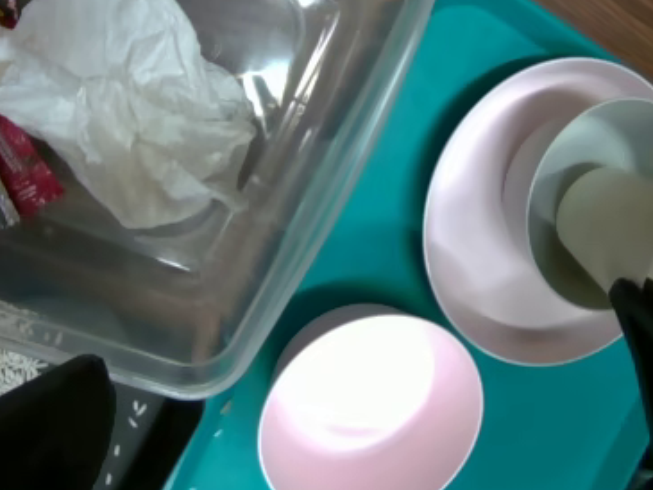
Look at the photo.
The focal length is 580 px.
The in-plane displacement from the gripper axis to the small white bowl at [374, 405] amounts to 1.1 centimeters left and 19.4 centimeters down.
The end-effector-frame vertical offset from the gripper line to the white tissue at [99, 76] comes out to 0.6 centimeters up.
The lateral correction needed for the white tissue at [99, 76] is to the left.
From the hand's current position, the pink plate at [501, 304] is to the right.
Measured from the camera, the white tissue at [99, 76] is 24.0 centimeters away.
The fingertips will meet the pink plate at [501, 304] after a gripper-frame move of 6.6 centimeters right, 15.2 centimeters down and 21.7 centimeters forward.
